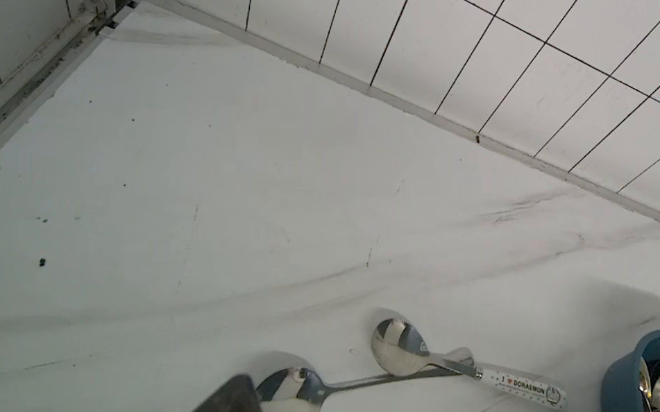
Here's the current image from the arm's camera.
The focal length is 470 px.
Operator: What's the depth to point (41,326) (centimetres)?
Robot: 35.9
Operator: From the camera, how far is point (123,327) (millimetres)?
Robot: 365
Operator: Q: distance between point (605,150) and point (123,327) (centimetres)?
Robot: 45.7
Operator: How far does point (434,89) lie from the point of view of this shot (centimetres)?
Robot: 48.2
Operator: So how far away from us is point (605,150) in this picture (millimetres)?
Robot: 471
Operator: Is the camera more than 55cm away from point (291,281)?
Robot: Nope
